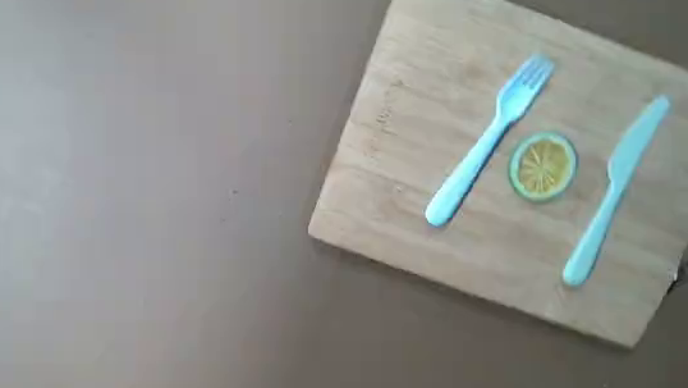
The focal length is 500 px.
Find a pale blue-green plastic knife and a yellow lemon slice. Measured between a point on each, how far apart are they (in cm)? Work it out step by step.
Pale blue-green plastic knife: at (627, 155), depth ≈ 42.9 cm
Yellow lemon slice: at (544, 160), depth ≈ 43.0 cm
Difference across the image ≈ 7.3 cm
Depth difference = 43.0 − 42.9 = 0.1 cm
Straight-line distance = √(difference across the image² + depth difference²) = √(7.3² + 0.1²) = 7.3 cm
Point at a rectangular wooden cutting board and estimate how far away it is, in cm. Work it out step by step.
Location: (453, 40)
Opposite edges: (475, 295), (573, 27)
Size in the image = √((573 − 475)² + (295 − 27)²) = 285 px
Physical size ≈ 24.3 cm
Depth = focal length × physical size / size in the image = 500 × 24.3 / 285 = 42.6 cm
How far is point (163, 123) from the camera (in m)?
0.445
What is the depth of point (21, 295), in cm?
48.5
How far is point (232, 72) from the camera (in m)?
0.434
